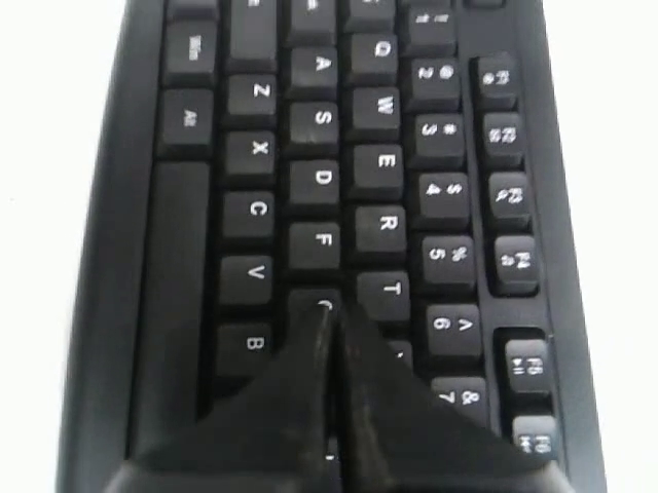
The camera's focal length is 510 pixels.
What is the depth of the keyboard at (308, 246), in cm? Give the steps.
Actual size ~ 14.4 cm
Endpoints: (85, 246), (573, 246)
Size in the image = 573 - 85 = 488 px
Depth = focal length * actual size / size in the image = 510 * 14.4 / 488 = 15.0 cm
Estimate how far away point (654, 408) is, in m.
0.157
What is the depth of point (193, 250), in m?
0.145
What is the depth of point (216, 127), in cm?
15.6
